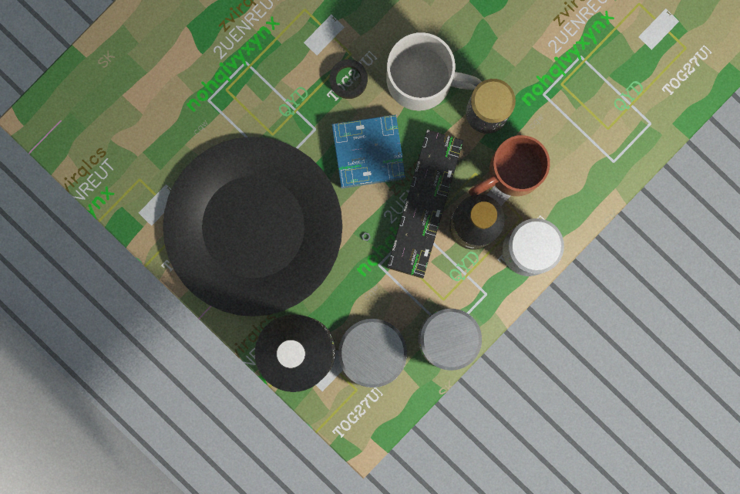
Prompt: Give me the direct distance from the mug seen at (516, 167) to the surface at (423, 241).
Response: Approx. 0.16 meters

Prompt: Give me the direct distance from the bottle seen at (294, 353) to the plate seen at (252, 226).
Response: Approx. 0.35 meters

Prompt: Give me the direct distance from the can seen at (450, 339) to the surface at (686, 35).
Response: Approx. 0.50 meters

